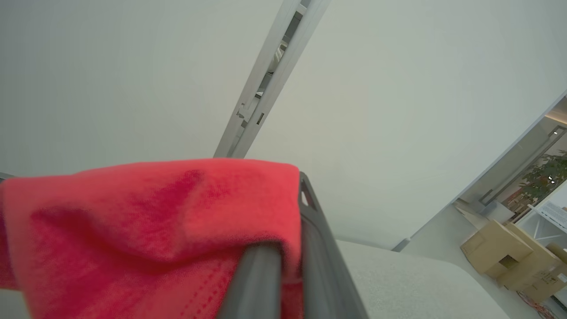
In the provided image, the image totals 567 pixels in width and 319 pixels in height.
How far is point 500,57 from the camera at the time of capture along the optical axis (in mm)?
621

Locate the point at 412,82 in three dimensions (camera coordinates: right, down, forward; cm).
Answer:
(37.0, -21.8, 61.5)

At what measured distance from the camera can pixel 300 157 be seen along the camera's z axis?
2.245 ft

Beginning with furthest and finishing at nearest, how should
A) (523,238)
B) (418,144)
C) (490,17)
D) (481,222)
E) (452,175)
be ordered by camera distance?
1. (481,222)
2. (523,238)
3. (452,175)
4. (418,144)
5. (490,17)

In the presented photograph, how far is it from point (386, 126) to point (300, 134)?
280mm

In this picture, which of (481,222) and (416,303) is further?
(481,222)

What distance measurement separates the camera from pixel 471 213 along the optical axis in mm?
3461

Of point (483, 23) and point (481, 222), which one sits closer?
point (483, 23)

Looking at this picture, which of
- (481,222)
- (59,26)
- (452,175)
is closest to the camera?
(59,26)

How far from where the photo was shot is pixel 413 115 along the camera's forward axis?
0.681 metres

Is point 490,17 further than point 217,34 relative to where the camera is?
Yes

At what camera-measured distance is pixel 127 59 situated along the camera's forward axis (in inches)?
17.74

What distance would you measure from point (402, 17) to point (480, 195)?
462.6 cm

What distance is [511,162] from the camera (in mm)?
3397

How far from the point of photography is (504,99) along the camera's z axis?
720 mm

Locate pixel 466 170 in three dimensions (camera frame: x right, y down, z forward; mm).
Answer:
(768, 53, 891)

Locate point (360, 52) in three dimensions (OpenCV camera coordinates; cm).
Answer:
(19.6, -26.5, 54.4)

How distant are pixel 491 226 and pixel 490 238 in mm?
113

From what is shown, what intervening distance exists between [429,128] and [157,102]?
817 mm

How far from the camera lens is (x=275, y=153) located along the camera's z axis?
25.94 inches

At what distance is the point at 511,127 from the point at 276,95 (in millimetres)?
935

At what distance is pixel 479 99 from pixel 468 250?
2077 mm

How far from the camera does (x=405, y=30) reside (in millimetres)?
530
